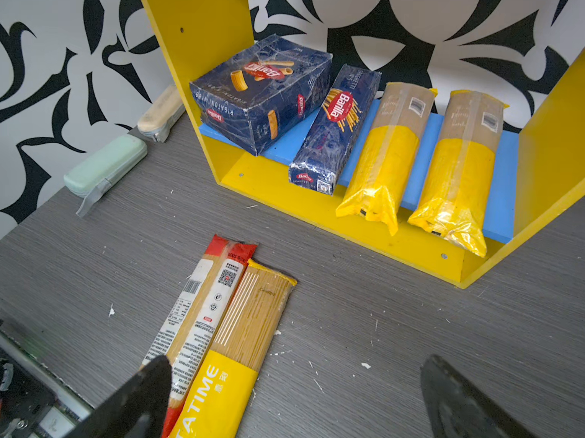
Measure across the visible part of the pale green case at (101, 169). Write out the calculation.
Physical size ≈ 8.1 cm
Edges: (89, 156), (115, 183)
Size in pixels = √((115 − 89)² + (183 − 156)²) = 37 px
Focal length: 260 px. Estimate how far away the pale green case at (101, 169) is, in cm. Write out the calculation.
Distance from the camera = focal length × physical size ÷ size in pixels = 260 × 8.1 ÷ 37 = 56.9 cm
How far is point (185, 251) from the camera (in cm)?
48.3
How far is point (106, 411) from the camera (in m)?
0.07
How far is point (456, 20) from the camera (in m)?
0.47
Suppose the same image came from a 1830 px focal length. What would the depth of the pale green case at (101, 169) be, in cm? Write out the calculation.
Distance from the camera = focal length × physical size ÷ size in pixels = 1830 × 8.1 ÷ 37 = 400.6 cm
